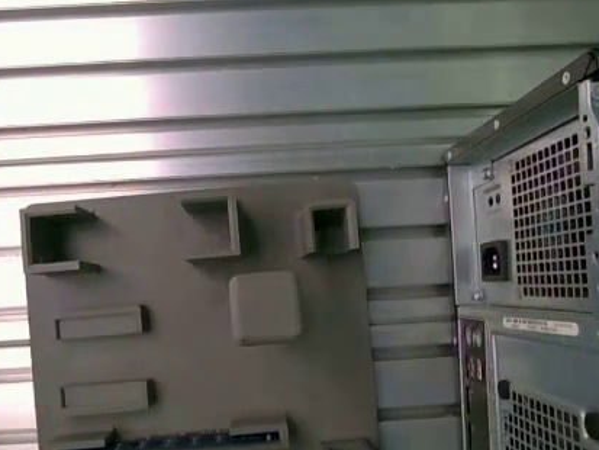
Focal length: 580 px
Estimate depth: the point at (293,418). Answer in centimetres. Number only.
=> 36.1
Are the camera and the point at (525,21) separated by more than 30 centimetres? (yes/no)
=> yes
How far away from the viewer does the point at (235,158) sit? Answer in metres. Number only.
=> 0.384
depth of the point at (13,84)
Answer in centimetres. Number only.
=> 37.7
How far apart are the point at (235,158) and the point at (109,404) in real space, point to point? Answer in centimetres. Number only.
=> 17.7
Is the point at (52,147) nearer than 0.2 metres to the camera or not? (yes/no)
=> no
